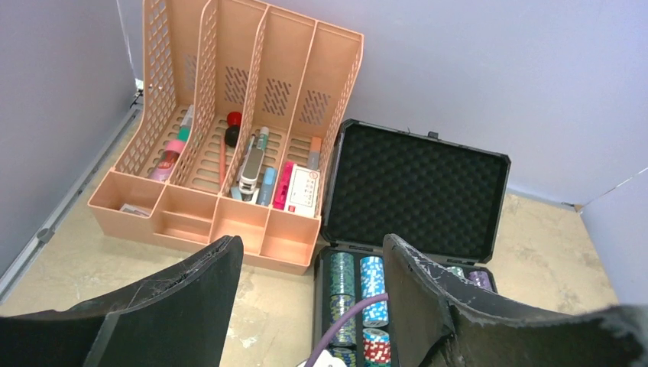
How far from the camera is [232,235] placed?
1.781 feet

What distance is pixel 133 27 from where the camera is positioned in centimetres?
62.6

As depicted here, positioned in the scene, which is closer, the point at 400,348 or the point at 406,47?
the point at 400,348

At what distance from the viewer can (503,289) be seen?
652 millimetres

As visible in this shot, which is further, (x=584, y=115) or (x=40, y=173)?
(x=584, y=115)

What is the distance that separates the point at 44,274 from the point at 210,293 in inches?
20.19

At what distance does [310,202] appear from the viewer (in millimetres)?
592

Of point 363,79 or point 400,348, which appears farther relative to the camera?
point 363,79

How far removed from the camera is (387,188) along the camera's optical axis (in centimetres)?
58.7

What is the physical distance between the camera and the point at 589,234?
0.860 metres

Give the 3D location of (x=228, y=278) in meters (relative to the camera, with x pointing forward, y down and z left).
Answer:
(0.124, 0.035, 0.038)

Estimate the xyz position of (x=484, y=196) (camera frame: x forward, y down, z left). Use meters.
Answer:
(0.626, 0.018, -0.298)

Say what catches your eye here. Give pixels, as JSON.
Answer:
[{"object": "orange slotted file organiser", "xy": [230, 153]}]

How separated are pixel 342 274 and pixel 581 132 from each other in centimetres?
62.4

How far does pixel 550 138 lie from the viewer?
73.2cm

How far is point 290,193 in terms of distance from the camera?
1.942 feet

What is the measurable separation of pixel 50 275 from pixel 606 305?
3.410ft

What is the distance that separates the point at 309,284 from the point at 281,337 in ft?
0.315
